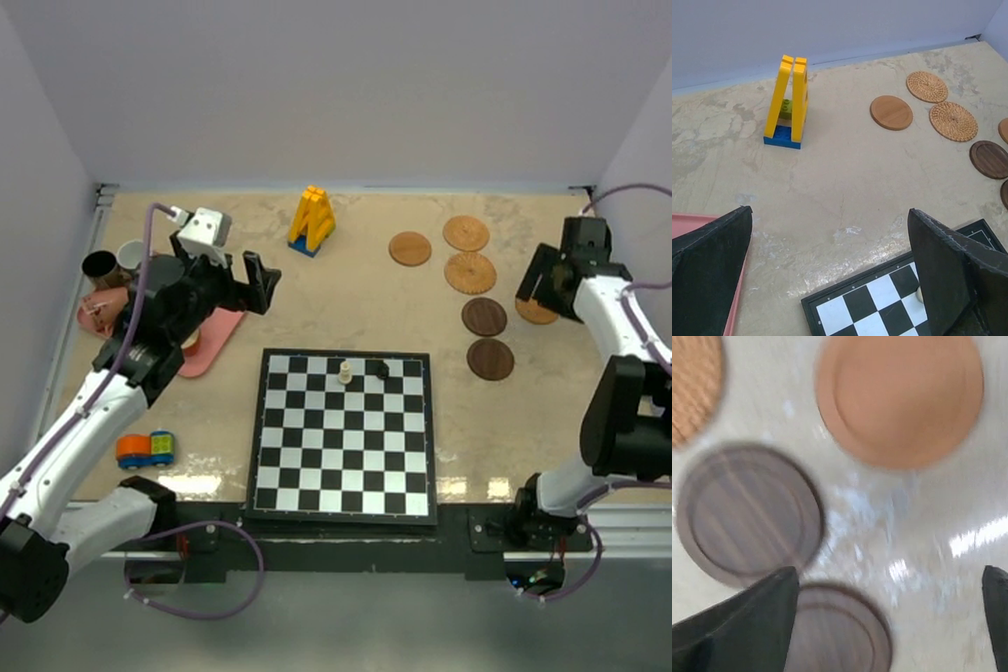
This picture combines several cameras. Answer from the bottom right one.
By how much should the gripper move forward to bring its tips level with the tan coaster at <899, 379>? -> 12.0 cm
